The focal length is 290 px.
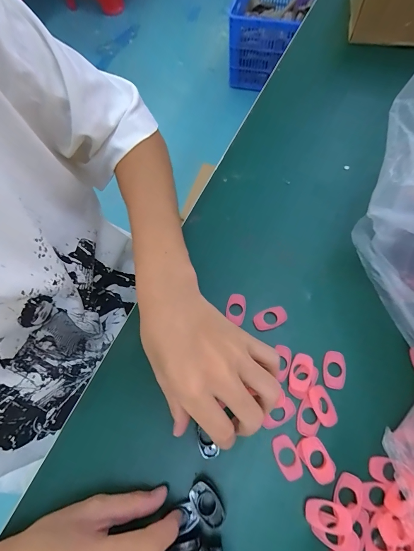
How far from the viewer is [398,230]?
0.761ft

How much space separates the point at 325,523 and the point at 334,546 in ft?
0.05

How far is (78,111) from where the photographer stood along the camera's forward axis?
0.25m

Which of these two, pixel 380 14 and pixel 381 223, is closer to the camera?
pixel 381 223

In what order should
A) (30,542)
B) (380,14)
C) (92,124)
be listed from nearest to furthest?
(30,542) < (92,124) < (380,14)

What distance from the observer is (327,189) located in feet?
1.17

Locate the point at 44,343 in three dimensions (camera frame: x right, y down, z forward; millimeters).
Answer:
(-158, 66, 280)

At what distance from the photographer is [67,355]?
11.84 inches

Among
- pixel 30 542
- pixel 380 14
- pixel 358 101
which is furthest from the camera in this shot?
pixel 380 14

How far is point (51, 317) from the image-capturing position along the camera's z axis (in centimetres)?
26.9

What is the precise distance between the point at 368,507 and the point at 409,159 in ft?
0.87

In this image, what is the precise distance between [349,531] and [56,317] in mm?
298

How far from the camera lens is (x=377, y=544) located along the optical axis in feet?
0.69

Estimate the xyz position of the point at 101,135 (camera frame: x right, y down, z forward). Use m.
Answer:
(-0.098, -0.130, 0.270)

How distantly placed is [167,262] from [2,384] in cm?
16.7

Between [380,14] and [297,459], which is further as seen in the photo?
[380,14]

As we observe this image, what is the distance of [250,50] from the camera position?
1365 millimetres

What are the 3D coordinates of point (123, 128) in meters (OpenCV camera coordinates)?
(-0.083, -0.146, 0.287)

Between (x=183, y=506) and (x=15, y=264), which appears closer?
(x=15, y=264)

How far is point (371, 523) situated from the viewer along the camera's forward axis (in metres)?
0.21

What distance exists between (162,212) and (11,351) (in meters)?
0.18

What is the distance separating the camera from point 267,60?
1.35 m

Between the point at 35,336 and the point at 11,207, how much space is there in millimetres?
128
